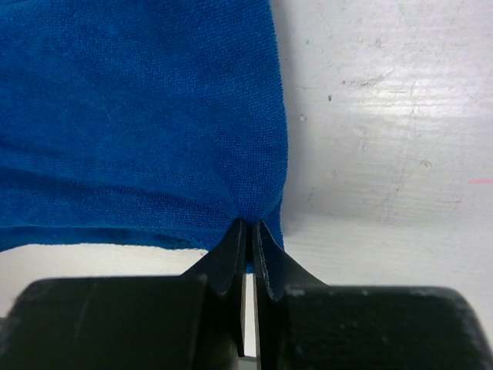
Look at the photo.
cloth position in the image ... (x=139, y=116)
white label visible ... No.
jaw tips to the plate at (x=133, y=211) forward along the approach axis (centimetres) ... Not in view.
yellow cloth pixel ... No yellow cloth in this image.
